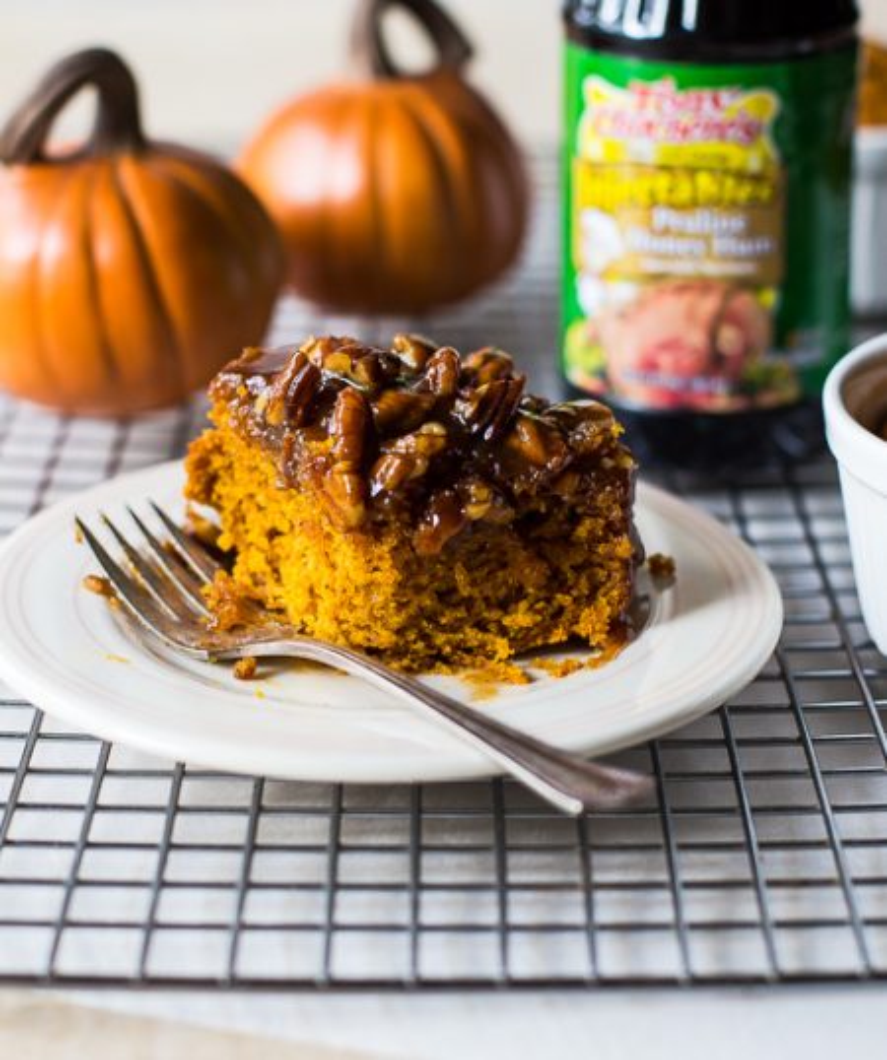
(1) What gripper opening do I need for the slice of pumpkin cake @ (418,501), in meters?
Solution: 0.065
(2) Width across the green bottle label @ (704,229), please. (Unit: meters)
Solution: 0.071
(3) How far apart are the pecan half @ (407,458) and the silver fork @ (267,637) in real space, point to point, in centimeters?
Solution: 5.1
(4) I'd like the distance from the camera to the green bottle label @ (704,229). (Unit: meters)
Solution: 0.689
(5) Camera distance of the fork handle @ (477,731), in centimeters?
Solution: 52.9
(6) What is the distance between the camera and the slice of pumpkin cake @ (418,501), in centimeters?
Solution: 55.9
